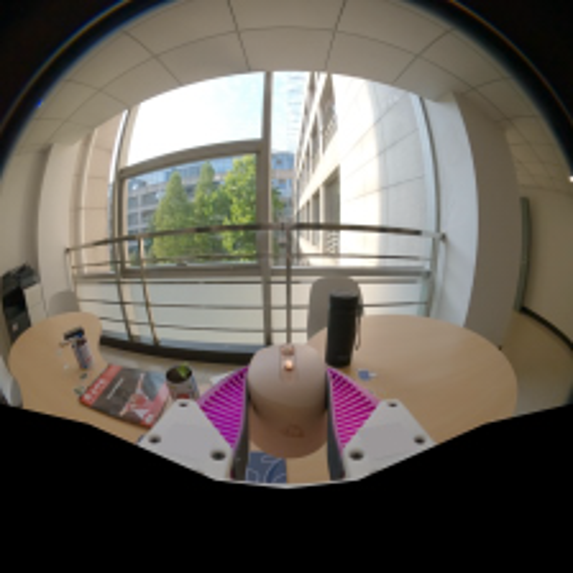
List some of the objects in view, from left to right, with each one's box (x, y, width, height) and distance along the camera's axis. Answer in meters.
1. red and black magazine: [79, 366, 90, 61], 0.415 m
2. small potted plant: [166, 363, 34, 36], 0.406 m
3. blue patterned mouse pad: [246, 450, 40, 33], 0.283 m
4. gray chair: [307, 276, 56, 62], 1.336 m
5. black cylindrical speaker: [325, 292, 36, 74], 0.560 m

